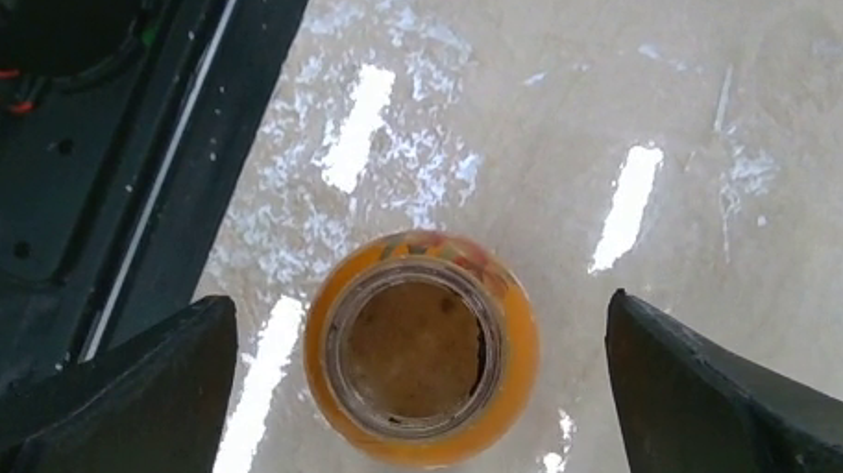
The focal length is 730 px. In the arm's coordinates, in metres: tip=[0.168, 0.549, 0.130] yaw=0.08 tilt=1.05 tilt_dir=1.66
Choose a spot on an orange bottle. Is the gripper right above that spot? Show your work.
Orange bottle: at (420, 346)
Going straight down, the gripper lands at: (419, 313)
Offset right in the image ≈ 0.000 m
Offset up in the image ≈ -0.007 m
Image right, in the arm's axes = (cos(yaw), sin(yaw)) = (cos(0.08), sin(0.08)) = (0.997, 0.080)
Image up, in the arm's axes = (-sin(yaw), cos(yaw)) = (-0.080, 0.997)
Move = offset right × image right + offset up × image up = 0.000 × (0.997, 0.080) + (-0.007) × (-0.080, 0.997) = (0.001, -0.007) m
New position = tip + move = (0.168, 0.549) + (0.001, -0.007) = (0.169, 0.542) m
Length of the move = √(0.001² + (-0.007)²) = 0.007 m
Lined up (within 0.02 m)? 0.007 < 0.02, so yes
